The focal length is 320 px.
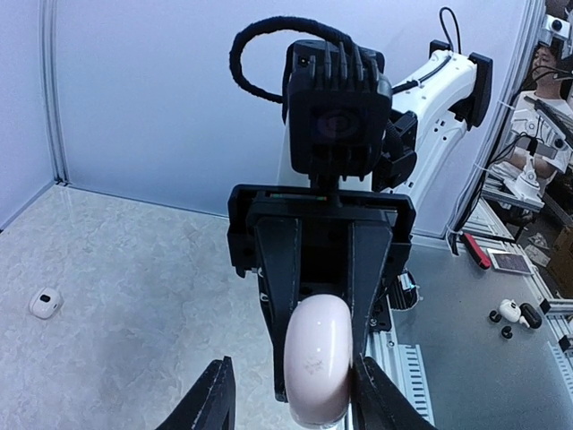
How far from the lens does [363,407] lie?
7.8 centimetres

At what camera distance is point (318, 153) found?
4.83 inches

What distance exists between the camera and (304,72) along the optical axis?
9.7 centimetres

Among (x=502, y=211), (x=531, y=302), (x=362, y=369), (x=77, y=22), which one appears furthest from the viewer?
(x=502, y=211)

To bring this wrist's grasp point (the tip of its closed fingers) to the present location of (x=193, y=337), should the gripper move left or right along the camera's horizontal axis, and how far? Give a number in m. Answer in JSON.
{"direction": "left", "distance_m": 0.134}

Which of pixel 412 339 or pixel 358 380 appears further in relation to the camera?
pixel 412 339

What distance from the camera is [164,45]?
538mm

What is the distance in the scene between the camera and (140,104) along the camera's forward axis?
60.8cm

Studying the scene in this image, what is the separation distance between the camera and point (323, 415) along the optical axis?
3.37 inches

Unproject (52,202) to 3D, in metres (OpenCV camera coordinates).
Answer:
(-0.538, -0.029, 0.586)

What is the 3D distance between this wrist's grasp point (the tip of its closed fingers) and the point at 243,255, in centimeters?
8.6

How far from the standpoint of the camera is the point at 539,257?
222.0 centimetres

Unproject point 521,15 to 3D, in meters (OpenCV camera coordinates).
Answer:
(0.481, -0.411, 0.430)

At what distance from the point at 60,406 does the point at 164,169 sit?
21.36 inches

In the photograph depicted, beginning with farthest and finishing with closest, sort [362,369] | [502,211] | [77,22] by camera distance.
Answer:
[502,211], [77,22], [362,369]

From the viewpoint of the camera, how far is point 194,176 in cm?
69.8

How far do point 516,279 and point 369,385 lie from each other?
0.782m

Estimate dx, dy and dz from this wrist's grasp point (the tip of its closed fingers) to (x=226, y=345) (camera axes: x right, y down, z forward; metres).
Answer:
(-0.087, 0.131, 0.319)

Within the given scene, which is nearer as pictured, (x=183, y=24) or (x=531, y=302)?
(x=183, y=24)

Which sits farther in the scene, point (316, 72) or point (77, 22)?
point (77, 22)

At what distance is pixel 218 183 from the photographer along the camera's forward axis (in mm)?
702

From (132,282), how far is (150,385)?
0.187m

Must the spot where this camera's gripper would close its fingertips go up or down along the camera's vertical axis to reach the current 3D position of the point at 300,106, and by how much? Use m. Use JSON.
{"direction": "up", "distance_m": 0.088}

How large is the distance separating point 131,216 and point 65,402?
0.404m

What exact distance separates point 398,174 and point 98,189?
764mm

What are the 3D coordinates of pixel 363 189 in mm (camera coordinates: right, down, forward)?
(42, -14, 171)

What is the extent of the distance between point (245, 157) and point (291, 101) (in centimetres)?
57.7
